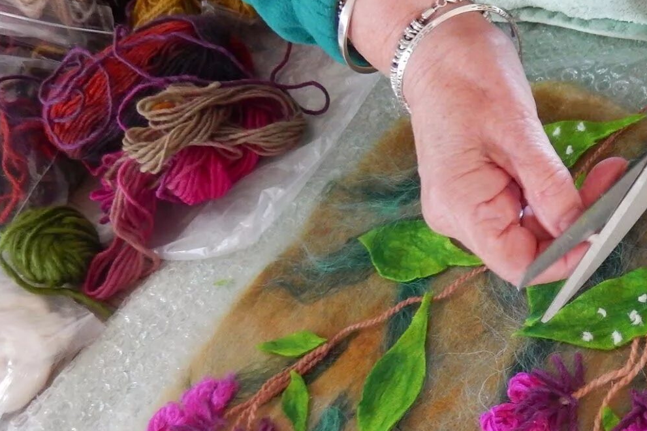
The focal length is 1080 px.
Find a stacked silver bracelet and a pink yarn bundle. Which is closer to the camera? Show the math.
Stacked silver bracelet: pixel (424, 18), depth ~ 46.6 cm
Pink yarn bundle: pixel (184, 164), depth ~ 60.2 cm
Compare the depths: 46.6 < 60.2
Closer: stacked silver bracelet
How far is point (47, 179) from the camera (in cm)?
65.4
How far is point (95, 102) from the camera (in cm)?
62.5
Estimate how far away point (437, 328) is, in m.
0.508
